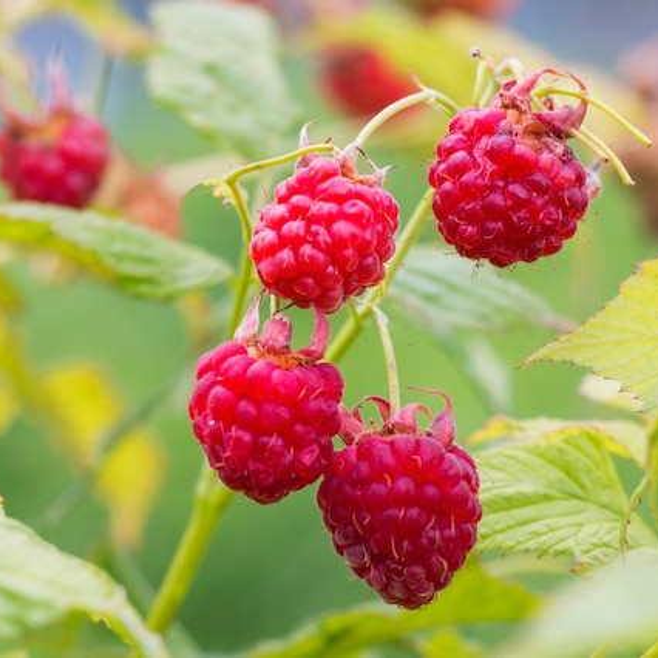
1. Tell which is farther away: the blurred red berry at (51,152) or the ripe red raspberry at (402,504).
The blurred red berry
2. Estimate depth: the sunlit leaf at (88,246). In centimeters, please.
27.7 cm
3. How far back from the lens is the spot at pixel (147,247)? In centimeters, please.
28.2 cm
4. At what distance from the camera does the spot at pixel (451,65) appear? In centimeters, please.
42.9 cm
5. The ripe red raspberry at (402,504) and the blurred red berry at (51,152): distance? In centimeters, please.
13.1 cm
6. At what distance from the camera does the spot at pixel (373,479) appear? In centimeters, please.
22.9 cm
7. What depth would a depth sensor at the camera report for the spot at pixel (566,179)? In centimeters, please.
22.9 cm
